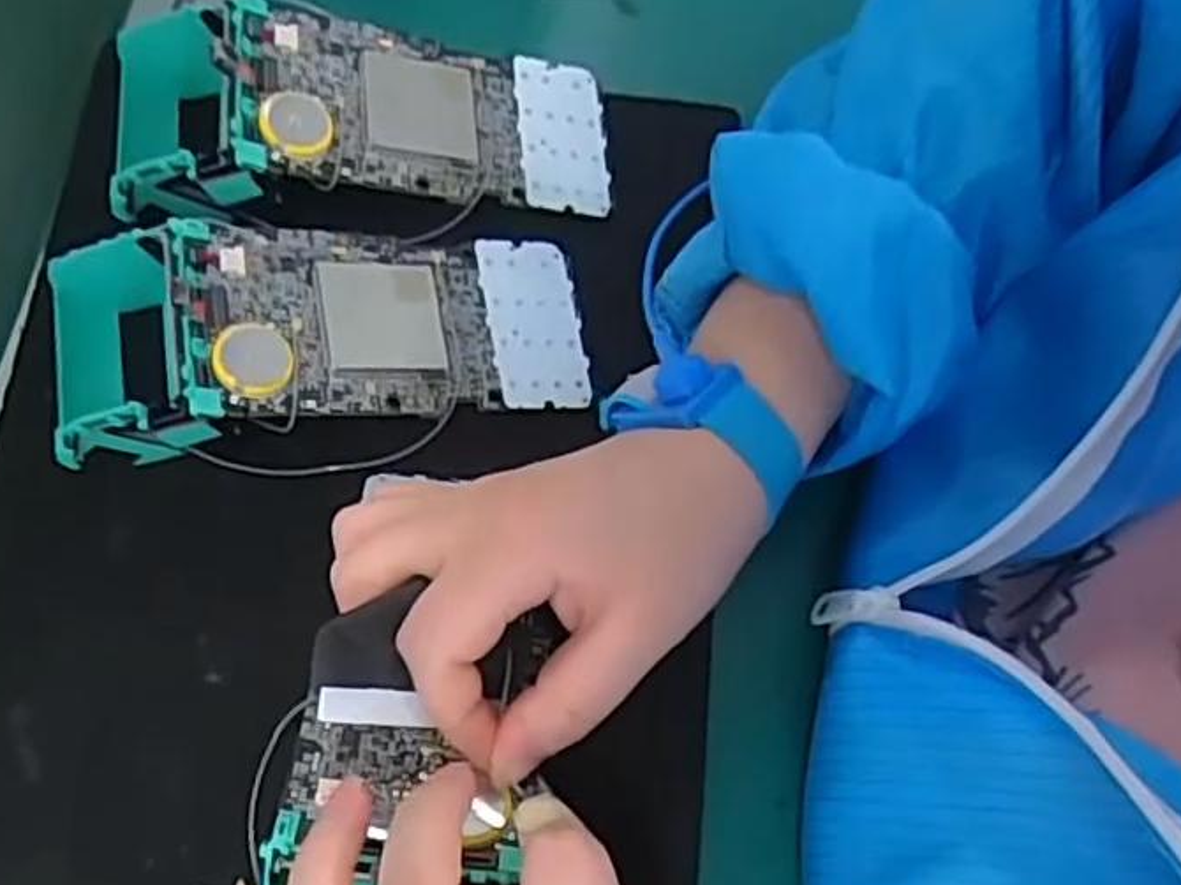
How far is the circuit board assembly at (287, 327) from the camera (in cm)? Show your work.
Opposite edges: (55, 351), (576, 293)
True span ≈ 17.3 cm
Apparent span = √((576 - 55)² + (351 - 293)²) = 524 px
Focal length ≈ 1030 px
Distance from the camera = focal length · true span / apparent span = 1030 · 17.3 / 524 = 34.0 cm
